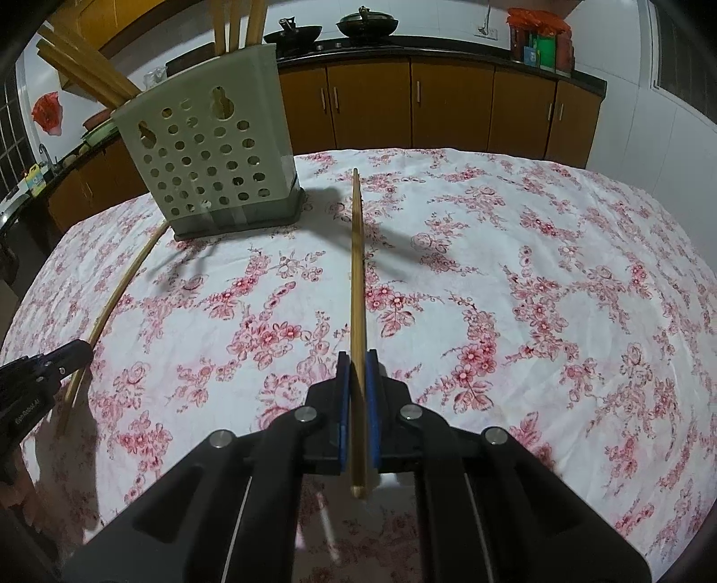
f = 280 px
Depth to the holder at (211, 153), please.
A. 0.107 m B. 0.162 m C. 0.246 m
B.
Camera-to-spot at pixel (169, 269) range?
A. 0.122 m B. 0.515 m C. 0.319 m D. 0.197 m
D.
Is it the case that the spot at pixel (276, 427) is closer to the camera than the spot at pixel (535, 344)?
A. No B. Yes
B.
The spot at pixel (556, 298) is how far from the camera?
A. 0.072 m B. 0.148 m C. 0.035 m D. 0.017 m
B.
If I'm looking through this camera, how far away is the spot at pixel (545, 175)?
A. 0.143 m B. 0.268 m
B.
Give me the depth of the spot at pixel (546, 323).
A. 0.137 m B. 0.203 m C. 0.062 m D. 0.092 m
A.
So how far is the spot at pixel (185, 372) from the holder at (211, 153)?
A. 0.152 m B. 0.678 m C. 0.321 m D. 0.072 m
A.
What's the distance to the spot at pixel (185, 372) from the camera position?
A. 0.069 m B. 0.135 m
B.
